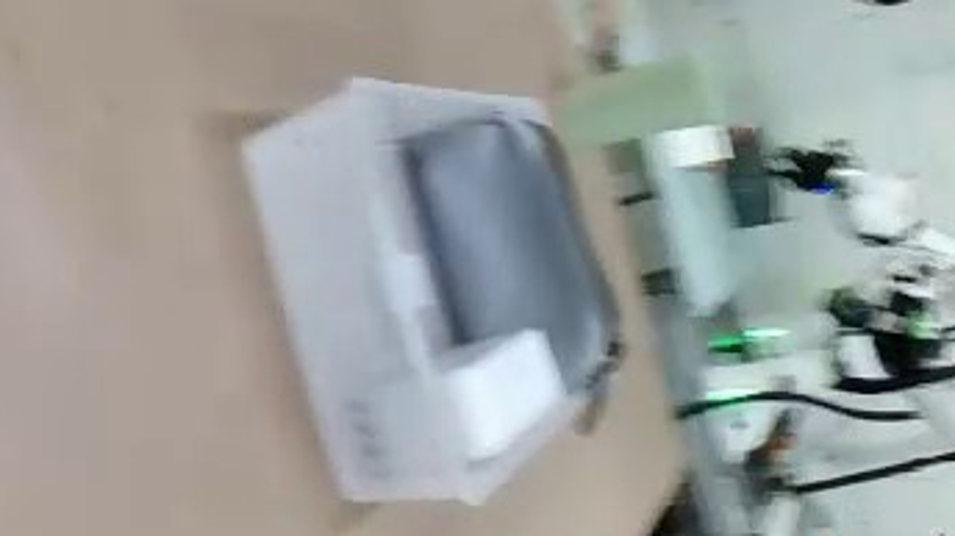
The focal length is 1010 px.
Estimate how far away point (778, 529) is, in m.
2.21
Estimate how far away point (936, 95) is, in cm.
315.3
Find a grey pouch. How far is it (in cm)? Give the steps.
Pixel: (509, 248)
Edges: (442, 295), (592, 254)
Span in the image = √((592 - 442)² + (295 - 254)²) = 156 px
True span ≈ 10.4 cm
Depth = focal length · true span / span in the image = 1010 · 10.4 / 156 = 67.3 cm
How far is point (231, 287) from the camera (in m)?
0.46
